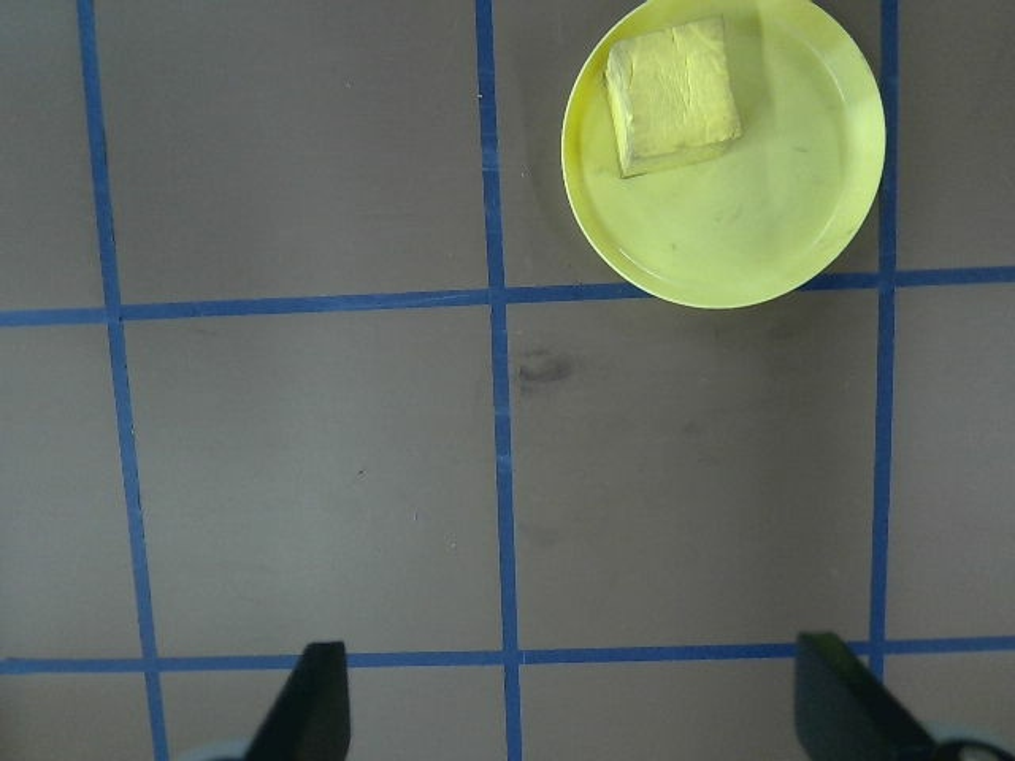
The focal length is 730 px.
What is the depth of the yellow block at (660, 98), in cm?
39.7
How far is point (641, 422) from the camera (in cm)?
46.0
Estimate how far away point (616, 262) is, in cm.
43.5
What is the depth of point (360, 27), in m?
0.434
